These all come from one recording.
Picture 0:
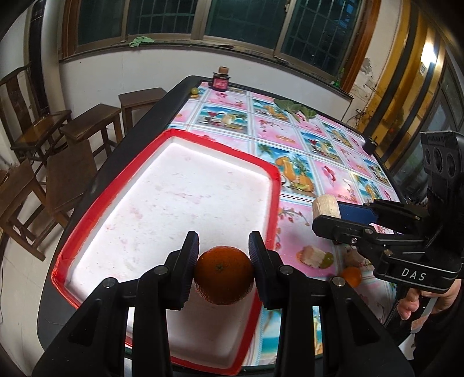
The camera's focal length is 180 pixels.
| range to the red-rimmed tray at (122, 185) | 21 centimetres |
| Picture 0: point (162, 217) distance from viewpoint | 21 centimetres |
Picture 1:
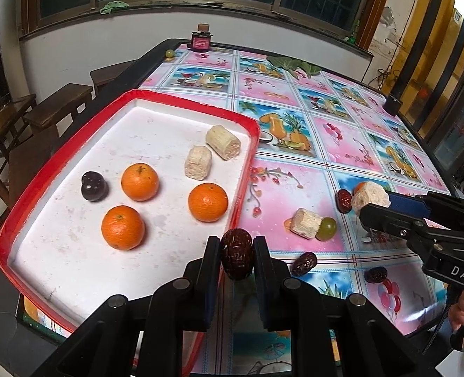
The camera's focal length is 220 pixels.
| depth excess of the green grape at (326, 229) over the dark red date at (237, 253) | 9 centimetres |
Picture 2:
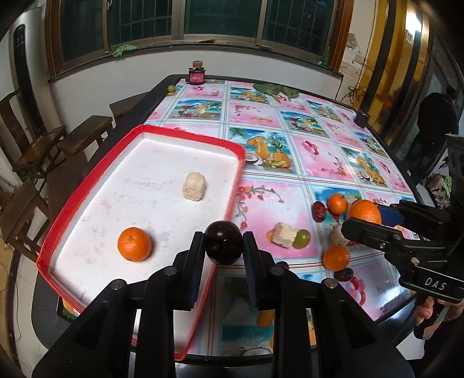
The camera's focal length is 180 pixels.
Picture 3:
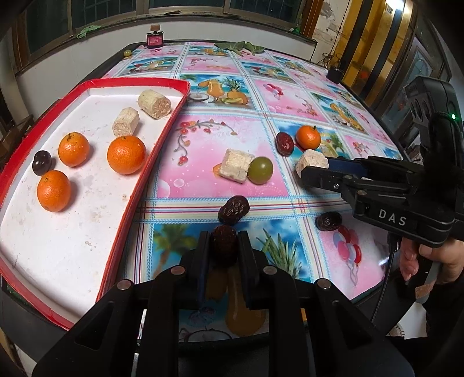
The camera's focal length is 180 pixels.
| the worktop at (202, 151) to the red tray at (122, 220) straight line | 11 centimetres |
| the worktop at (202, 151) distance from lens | 19 centimetres |
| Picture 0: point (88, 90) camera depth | 112 centimetres |
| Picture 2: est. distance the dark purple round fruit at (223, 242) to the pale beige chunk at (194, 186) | 12 centimetres |
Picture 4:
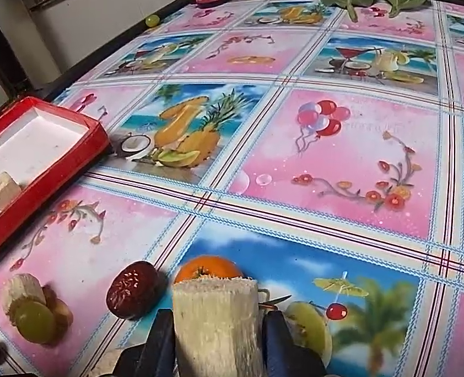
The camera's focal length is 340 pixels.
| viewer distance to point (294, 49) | 35 centimetres |
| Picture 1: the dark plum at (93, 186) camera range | 17 centimetres |
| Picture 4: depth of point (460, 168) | 19 centimetres |
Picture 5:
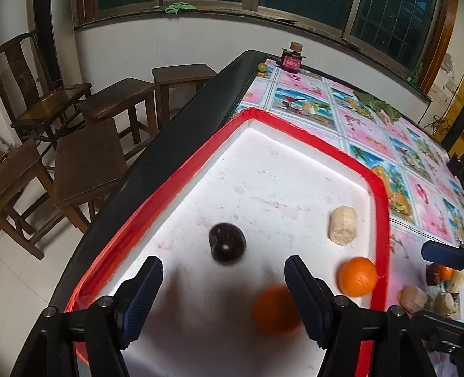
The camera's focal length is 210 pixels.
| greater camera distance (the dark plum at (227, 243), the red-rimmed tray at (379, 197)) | the red-rimmed tray |
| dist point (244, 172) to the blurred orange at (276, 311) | 14 centimetres |
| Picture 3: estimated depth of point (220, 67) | 34 centimetres |
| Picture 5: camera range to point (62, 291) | 12 centimetres |
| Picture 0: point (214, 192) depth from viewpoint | 26 centimetres |
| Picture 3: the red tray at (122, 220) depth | 10 centimetres |
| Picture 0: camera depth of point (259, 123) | 45 centimetres |
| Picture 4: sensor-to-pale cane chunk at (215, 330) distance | 10 centimetres |
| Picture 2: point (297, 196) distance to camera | 26 centimetres |
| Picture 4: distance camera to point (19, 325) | 15 centimetres |
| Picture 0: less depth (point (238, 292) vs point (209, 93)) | point (238, 292) |
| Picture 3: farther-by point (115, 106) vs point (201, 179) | 4 centimetres |
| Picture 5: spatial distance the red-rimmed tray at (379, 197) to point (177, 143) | 26 centimetres |
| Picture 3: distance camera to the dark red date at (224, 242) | 11 centimetres |
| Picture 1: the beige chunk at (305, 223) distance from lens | 20 centimetres |
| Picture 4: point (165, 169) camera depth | 24 centimetres |
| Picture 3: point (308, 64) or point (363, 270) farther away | point (308, 64) |
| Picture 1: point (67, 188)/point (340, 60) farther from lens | point (340, 60) |
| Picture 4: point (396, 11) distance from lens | 40 centimetres |
